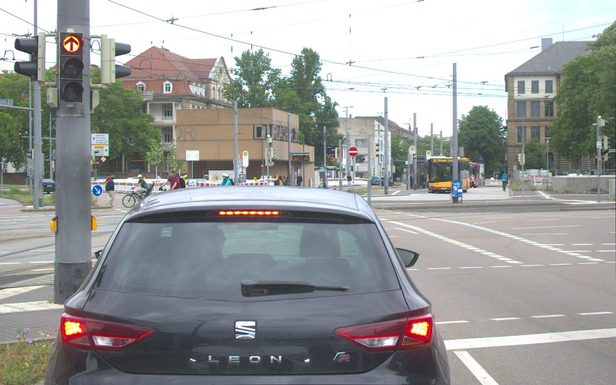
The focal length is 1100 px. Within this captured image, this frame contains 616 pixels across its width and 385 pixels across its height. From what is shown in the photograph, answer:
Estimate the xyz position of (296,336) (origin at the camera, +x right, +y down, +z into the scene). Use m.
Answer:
(-0.03, 0.56, 4.21)

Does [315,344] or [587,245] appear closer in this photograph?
[315,344]

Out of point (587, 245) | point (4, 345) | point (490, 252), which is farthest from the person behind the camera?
point (587, 245)

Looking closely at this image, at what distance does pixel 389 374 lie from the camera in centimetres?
424

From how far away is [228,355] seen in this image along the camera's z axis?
4.12m

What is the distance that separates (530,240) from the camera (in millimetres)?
26991

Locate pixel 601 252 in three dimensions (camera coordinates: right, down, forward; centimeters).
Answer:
(635, 136, 2365)

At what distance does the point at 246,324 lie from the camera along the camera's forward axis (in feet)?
13.9

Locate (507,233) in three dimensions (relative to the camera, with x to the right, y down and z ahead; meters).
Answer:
(5.40, 1.19, 29.52)

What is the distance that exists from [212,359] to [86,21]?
9383 millimetres

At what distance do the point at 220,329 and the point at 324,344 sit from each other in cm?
40

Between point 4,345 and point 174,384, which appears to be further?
point 4,345

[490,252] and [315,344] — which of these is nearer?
[315,344]

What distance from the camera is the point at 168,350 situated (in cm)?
420

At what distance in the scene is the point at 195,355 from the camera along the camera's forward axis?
4169mm

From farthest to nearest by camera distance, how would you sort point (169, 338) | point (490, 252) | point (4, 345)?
point (490, 252), point (4, 345), point (169, 338)

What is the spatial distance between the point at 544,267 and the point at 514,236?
27.9 ft

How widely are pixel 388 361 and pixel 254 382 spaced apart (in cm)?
54

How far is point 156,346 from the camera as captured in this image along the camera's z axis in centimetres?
421

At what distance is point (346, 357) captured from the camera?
4.24m

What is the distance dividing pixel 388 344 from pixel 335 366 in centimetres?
24

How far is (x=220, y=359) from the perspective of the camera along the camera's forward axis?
414cm

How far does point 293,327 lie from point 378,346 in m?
0.34
